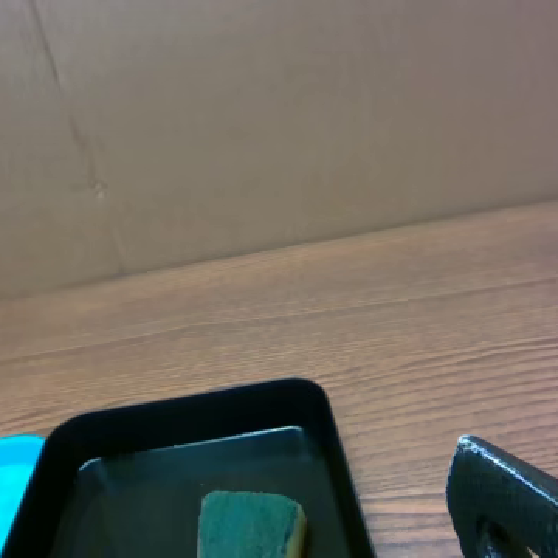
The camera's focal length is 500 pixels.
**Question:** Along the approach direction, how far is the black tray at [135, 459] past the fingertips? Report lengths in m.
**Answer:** 0.194 meters.

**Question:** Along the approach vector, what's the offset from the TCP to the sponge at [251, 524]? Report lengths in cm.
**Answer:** 10.9 centimeters.

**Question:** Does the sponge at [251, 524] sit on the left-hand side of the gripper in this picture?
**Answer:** No.

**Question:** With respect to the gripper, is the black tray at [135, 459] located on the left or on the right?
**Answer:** Left.

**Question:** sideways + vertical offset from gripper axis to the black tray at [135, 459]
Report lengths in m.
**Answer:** Left: 0.050 meters / down: 0.190 meters.

